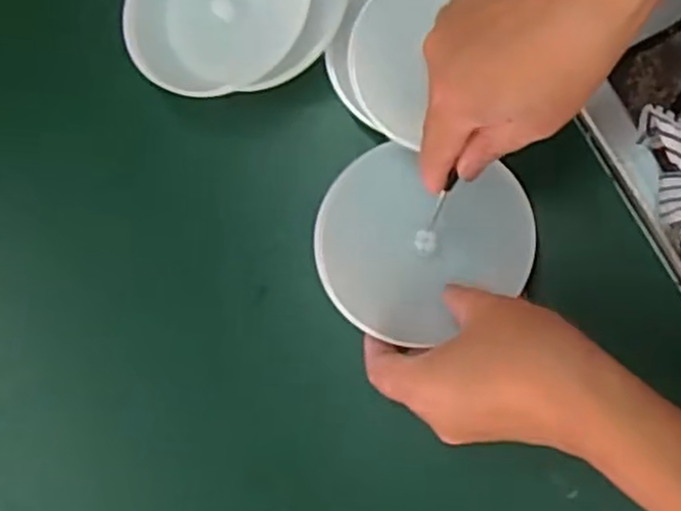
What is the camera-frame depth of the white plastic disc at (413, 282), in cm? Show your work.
Edges: (312, 245), (537, 245)
True span parallel to the image plane ≈ 12.0 cm
Span in the image = 537 - 312 = 225 px
Focal length ≈ 760 px
Distance from the camera = focal length * true span / span in the image = 760 * 12.0 / 225 = 40.5 cm
